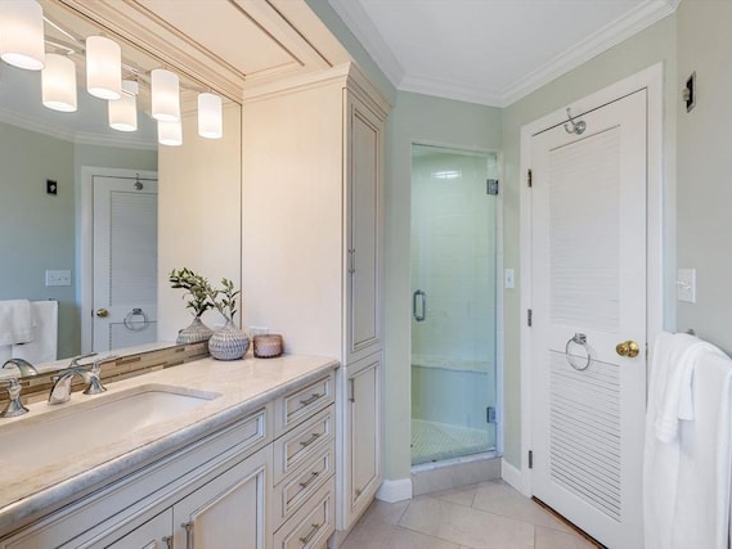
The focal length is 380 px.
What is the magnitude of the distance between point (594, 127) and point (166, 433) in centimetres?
219

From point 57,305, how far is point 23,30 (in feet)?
2.71

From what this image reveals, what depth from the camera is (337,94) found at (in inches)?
68.5

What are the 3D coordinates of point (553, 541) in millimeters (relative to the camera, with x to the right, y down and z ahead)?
(923, 1319, 1895)

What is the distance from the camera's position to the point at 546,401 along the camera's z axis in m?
2.17

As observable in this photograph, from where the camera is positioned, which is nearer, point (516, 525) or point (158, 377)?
point (158, 377)

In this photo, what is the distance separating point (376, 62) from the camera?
200 centimetres

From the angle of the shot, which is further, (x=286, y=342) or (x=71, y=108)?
(x=286, y=342)

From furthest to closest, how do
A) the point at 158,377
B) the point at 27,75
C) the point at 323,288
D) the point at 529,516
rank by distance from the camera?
1. the point at 529,516
2. the point at 323,288
3. the point at 158,377
4. the point at 27,75

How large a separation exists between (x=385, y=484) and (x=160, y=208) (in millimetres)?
1906

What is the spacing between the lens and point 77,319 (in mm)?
1304

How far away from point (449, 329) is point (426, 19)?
2036mm

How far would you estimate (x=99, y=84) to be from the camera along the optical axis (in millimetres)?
1276

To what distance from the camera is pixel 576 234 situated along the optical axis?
1.99 metres

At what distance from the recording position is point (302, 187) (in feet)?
5.94

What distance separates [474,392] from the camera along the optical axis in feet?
9.17

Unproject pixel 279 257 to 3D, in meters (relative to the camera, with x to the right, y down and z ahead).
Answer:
(-0.42, -0.08, 1.86)

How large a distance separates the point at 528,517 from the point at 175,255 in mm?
2259

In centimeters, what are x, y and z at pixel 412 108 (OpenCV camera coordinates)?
(28, -100, 230)

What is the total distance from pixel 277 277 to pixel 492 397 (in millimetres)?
1677

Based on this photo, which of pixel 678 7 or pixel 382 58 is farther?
pixel 382 58

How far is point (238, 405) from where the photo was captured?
1.13 metres

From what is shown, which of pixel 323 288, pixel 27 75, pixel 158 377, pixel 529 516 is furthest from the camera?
pixel 529 516
